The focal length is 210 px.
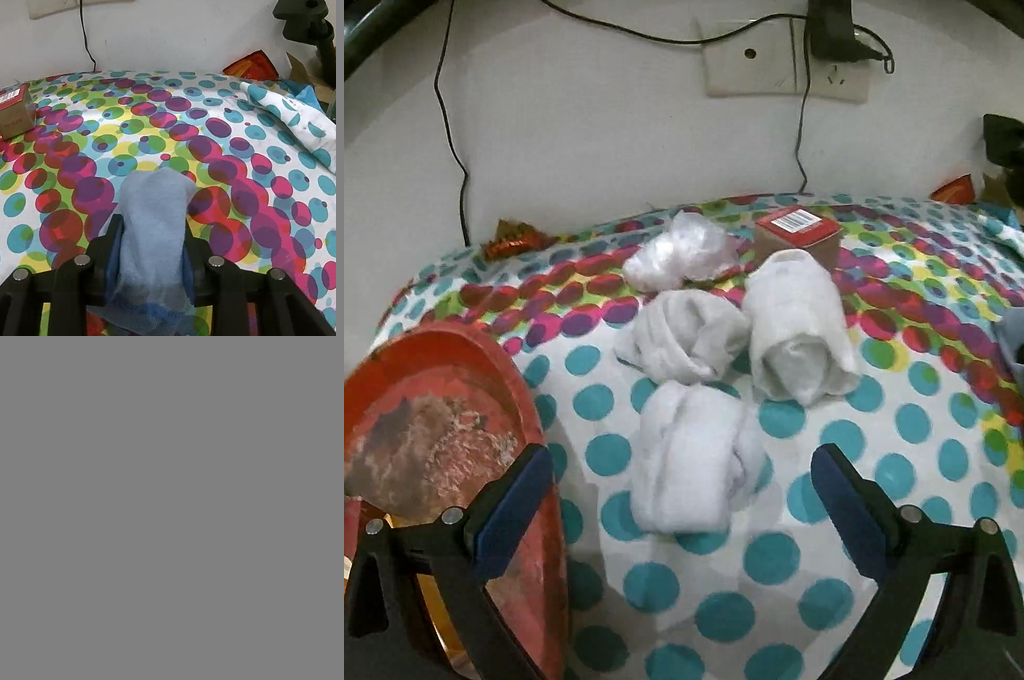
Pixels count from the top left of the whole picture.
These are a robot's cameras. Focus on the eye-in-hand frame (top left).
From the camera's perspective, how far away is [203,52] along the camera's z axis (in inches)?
10.87

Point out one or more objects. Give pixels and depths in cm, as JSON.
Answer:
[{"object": "blue cloth", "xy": [154, 236], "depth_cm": 9.0}]

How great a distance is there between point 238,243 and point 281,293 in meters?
0.072

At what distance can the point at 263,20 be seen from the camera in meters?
0.227

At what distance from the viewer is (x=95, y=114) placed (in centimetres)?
21.7

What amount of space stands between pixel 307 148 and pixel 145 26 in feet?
0.855

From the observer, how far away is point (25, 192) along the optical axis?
0.146 m

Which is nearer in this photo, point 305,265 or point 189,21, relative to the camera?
point 305,265

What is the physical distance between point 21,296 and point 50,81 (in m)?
0.328

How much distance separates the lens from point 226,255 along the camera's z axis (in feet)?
0.401

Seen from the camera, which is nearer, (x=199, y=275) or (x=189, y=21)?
(x=199, y=275)

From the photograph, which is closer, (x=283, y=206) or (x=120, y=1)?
(x=283, y=206)

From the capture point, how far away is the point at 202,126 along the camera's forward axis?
0.676 ft

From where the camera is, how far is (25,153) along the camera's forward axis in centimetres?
17.7

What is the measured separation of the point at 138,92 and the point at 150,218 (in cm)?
19.7

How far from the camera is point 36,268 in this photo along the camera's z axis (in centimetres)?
10.7

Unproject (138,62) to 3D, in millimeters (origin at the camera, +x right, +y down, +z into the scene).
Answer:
(-42, -164, 288)

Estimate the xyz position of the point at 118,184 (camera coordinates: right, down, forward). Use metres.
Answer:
(-0.038, 0.013, 0.157)
